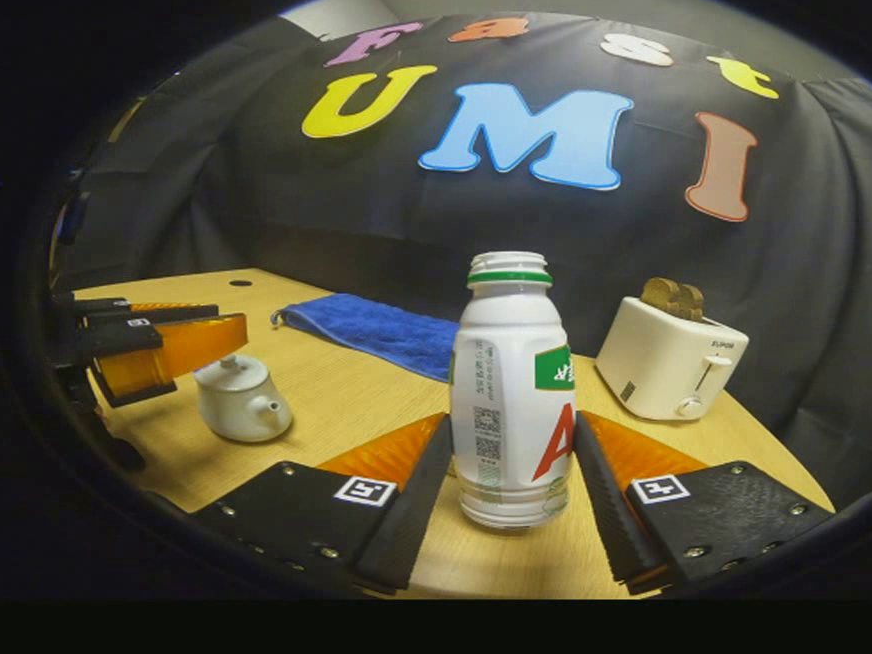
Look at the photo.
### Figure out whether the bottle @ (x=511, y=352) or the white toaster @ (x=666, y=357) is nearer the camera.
bottle

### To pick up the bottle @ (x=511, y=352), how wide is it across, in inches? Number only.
2.0

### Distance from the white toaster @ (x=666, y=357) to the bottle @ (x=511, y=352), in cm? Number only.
27.6

